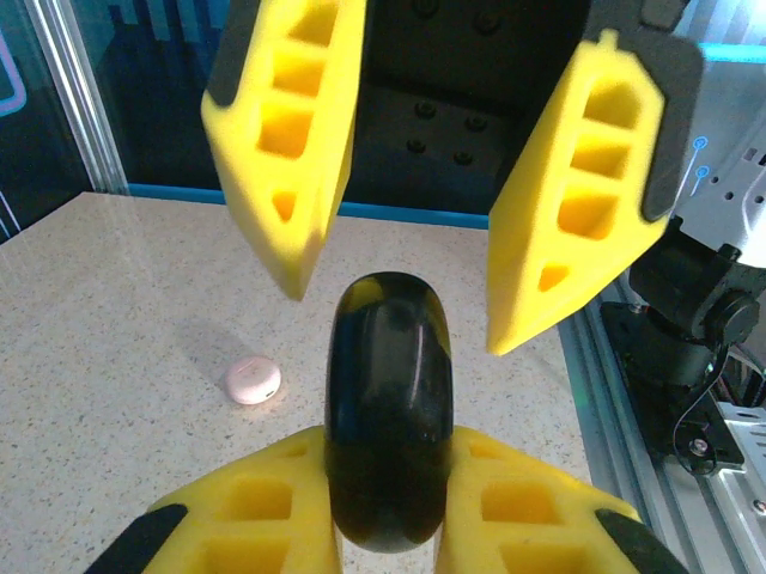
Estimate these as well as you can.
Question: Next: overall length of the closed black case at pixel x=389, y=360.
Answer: 44 mm

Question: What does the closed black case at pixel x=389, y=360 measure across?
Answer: 19 mm

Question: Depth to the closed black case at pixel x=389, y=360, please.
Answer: 67 mm

